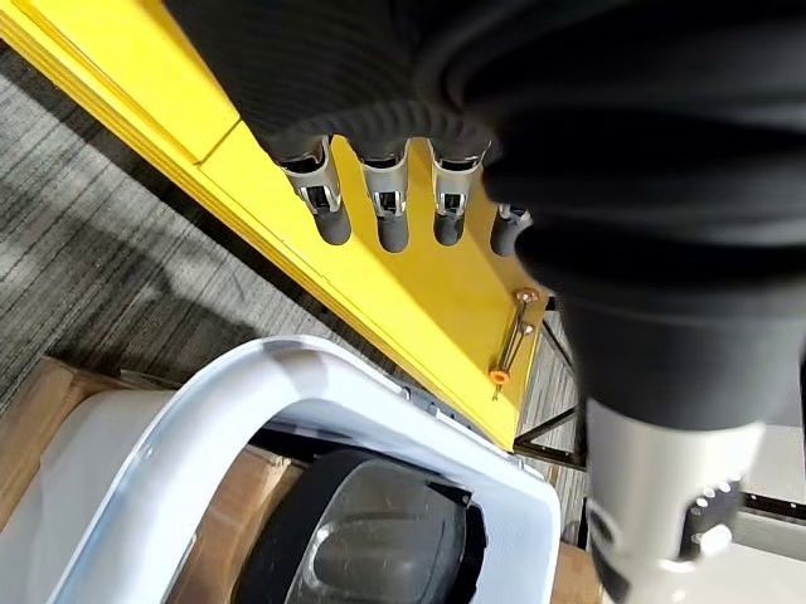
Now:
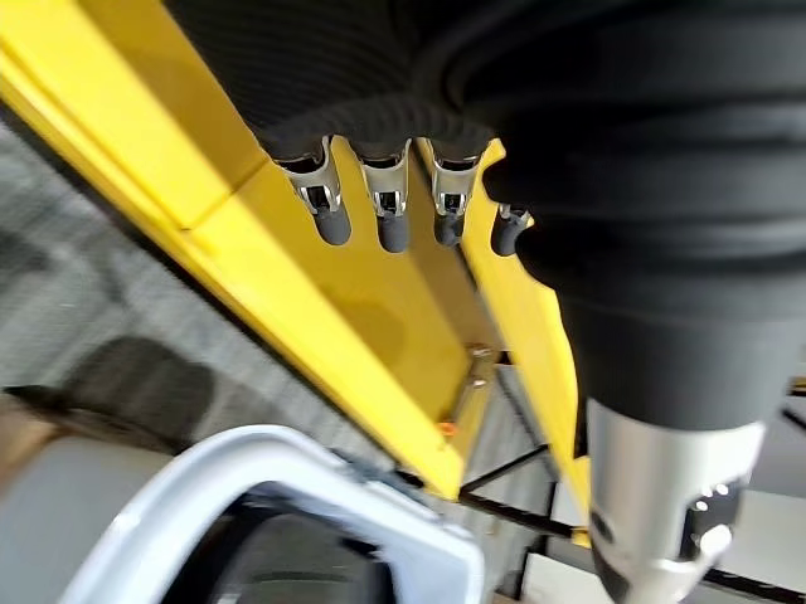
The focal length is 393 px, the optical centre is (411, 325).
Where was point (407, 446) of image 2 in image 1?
[460, 396]
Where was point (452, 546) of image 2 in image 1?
[530, 487]
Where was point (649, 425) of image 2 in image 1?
on the gripper
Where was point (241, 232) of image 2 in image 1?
[261, 166]
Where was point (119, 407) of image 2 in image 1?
[166, 367]
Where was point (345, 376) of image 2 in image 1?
[389, 324]
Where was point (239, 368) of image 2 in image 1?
[282, 325]
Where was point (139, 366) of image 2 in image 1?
[179, 326]
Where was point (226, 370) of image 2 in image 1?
[268, 328]
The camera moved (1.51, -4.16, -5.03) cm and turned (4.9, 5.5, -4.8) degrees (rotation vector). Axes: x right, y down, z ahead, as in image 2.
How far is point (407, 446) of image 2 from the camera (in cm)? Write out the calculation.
Match in image 1: (460, 396)
Lens distortion: small
With the camera's turn undone = (460, 396) rotated by (-4.9, -5.5, 4.8) degrees = (415, 433)
Parallax in y = 433 − 446 = -13 px
Pixels from centre = 433 − 325 = 108 px
Depth = (focal length × move down − pixels from centre × move ahead) ÷ parallax = (393 × (-4.16) − 108 × (-5.03)) ÷ (-13) = (-1634.88 − (-543.24)) ÷ (-13) = -1091.64 ÷ (-13) = 84.0 cm
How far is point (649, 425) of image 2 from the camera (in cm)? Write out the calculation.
Match in image 1: it moves with the camera, so can't triangulate
Estimated depth ≈ 6.2 cm
